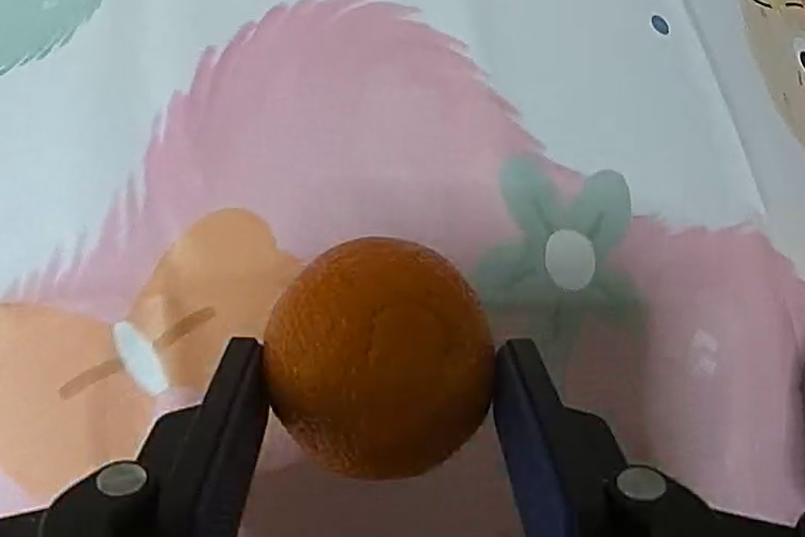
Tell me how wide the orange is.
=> ~3.9 centimetres
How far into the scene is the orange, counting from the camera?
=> ~10.0 centimetres
